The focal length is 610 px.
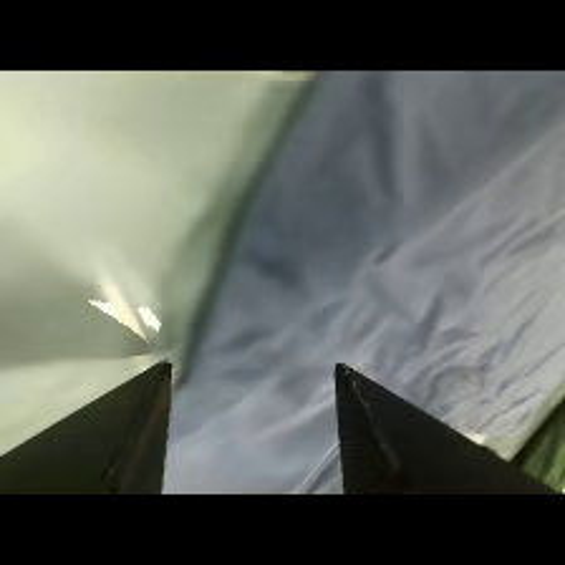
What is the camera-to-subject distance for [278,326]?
0.682ft

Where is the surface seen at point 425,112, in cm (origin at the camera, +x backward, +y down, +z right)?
(-18.9, -5.6, 5.0)

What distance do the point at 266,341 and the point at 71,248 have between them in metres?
0.089

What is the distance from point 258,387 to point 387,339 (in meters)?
0.076

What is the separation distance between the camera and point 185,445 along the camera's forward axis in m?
0.215

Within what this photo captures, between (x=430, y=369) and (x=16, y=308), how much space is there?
24.5 cm

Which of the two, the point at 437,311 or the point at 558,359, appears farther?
the point at 558,359

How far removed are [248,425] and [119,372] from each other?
0.079 meters

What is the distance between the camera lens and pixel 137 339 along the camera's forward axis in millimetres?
167

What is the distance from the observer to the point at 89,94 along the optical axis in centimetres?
11.7

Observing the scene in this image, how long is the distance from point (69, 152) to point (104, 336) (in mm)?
55

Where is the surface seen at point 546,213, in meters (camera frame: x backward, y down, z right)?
(-0.305, -0.040, 0.142)

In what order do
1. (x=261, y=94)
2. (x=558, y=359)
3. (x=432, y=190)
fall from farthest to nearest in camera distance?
(x=558, y=359), (x=432, y=190), (x=261, y=94)

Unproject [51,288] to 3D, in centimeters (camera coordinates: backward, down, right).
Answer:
(-13.9, -0.1, -4.9)

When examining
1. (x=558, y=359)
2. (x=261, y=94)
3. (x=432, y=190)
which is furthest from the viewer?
(x=558, y=359)

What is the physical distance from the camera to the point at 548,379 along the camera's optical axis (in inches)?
20.77

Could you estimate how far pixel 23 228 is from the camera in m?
0.124

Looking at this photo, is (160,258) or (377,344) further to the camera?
(377,344)

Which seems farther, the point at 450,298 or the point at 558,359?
the point at 558,359

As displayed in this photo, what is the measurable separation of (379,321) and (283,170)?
0.363ft

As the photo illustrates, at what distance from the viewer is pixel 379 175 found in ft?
0.635

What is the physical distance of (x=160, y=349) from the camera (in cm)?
17.5

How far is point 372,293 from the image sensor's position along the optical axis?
9.32 inches
